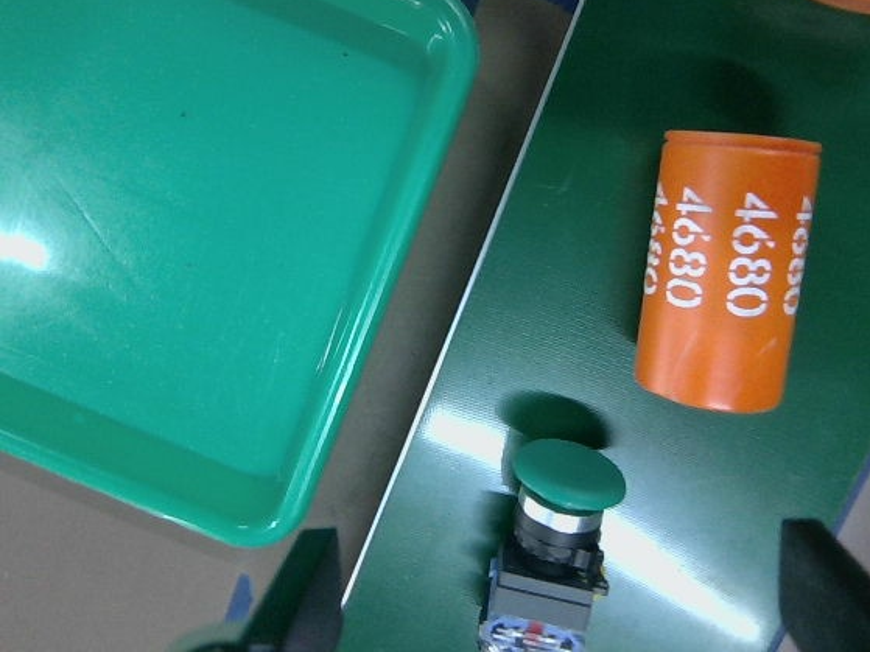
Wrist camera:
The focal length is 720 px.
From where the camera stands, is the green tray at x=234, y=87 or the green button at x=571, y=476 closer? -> The green button is closer.
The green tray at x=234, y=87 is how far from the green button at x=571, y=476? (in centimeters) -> 21.2 centimeters or so.
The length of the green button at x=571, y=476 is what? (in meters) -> It's about 0.037 meters long.
